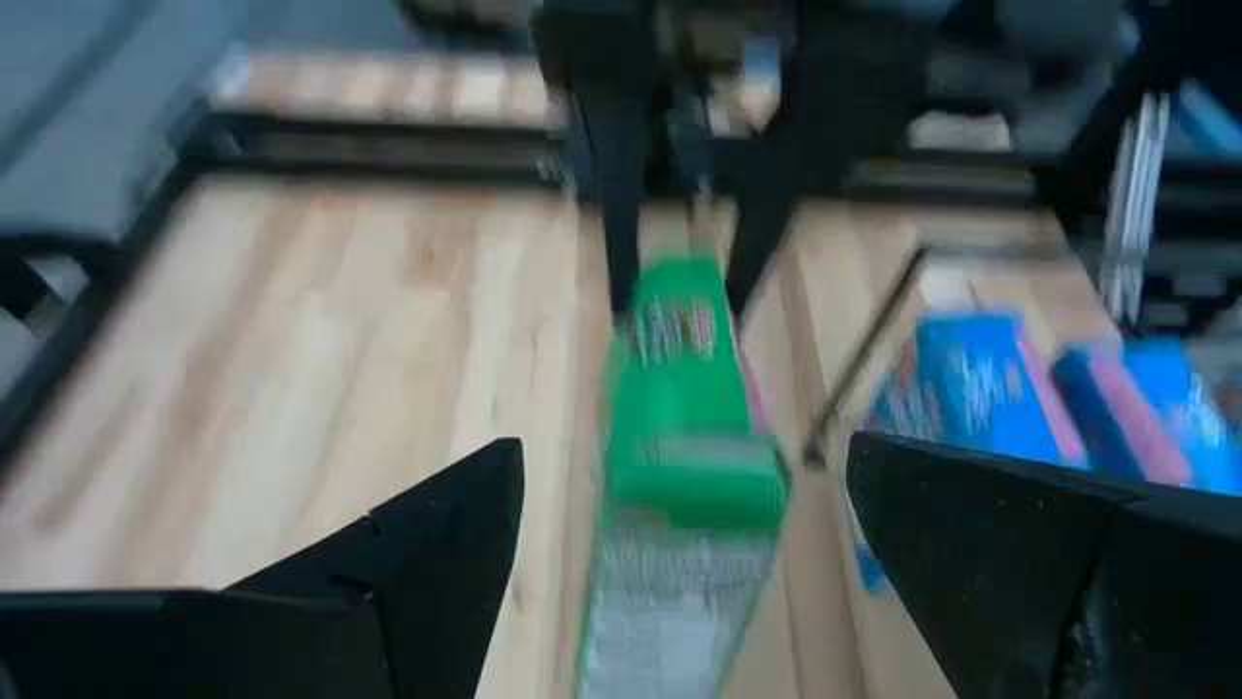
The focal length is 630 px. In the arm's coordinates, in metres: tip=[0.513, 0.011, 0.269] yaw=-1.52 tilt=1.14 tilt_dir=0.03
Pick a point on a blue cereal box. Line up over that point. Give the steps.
Blue cereal box: at (1132, 385)
Spot straight below the gripper: (673, 538)
Gap right in the picture ≈ 0.178 m
Gap up in the picture ≈ 0.089 m
Picture right, in the arm's axes = (cos(yaw), sin(yaw)) = (cos(-1.52), sin(-1.52)) = (0.051, -0.999)
Picture up, in the arm's axes = (-sin(yaw), cos(yaw)) = (0.999, 0.051)
Move = gap right · picture right + gap up · picture up = 0.178 · (0.051, -0.999) + 0.089 · (0.999, 0.051) = (0.098, -0.173) m
Goal = tip + move = (0.513, 0.011) + (0.098, -0.173) = (0.611, -0.162) m
Distance to move = √(0.098² + (-0.173)²) = 0.199 m
Already lined up (within 0.02 m)? 0.199 ≥ 0.02, so no
